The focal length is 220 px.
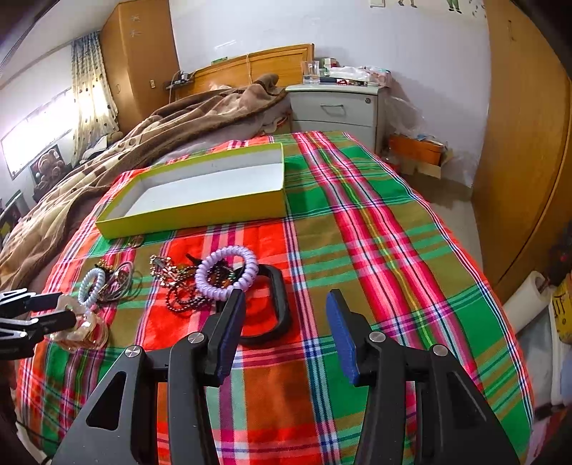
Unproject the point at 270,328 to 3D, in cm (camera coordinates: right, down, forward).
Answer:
(-1.0, 6.3, 14.8)

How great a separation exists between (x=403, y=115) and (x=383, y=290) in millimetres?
1151

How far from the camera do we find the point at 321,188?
266 millimetres

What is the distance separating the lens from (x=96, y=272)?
186mm

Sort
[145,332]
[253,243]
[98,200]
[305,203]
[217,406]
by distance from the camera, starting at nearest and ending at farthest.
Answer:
[217,406] < [145,332] < [253,243] < [305,203] < [98,200]

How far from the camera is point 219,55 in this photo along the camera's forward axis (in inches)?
50.50

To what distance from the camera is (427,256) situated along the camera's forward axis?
0.173 metres

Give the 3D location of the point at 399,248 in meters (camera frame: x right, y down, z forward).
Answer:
(0.108, 0.008, 0.186)

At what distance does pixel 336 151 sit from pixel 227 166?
0.619 feet

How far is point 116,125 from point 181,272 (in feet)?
9.096

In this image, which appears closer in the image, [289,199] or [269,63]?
[289,199]

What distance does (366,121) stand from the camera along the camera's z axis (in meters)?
0.758

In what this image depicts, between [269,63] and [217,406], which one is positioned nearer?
[217,406]

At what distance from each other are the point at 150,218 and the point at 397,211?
288 mm

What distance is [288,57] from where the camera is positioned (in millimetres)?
1006

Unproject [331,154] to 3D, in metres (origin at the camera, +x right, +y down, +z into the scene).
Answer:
(0.079, -0.143, 0.344)

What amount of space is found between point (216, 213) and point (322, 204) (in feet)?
0.385

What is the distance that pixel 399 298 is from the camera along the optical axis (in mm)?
148

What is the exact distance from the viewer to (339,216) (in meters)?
0.226

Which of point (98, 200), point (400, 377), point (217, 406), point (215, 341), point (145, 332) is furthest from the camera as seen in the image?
point (98, 200)

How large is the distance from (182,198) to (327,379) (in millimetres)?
291

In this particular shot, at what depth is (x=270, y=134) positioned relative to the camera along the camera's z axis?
89.0 centimetres

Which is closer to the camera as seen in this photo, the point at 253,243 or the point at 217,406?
the point at 217,406
